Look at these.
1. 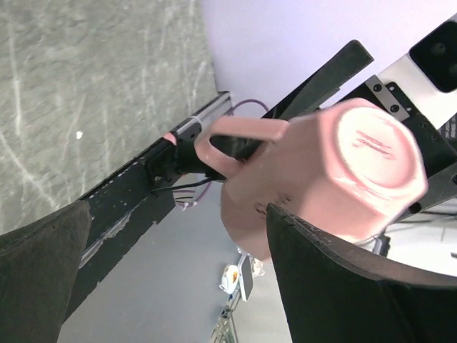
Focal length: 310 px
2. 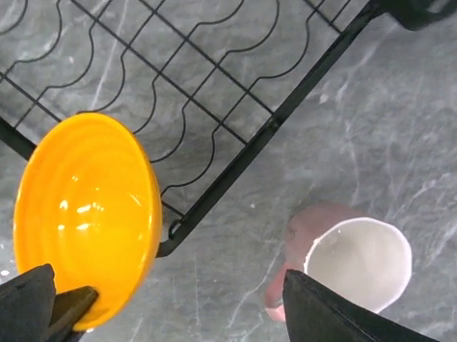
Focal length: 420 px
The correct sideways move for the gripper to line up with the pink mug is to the right.
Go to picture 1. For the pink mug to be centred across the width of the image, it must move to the left.
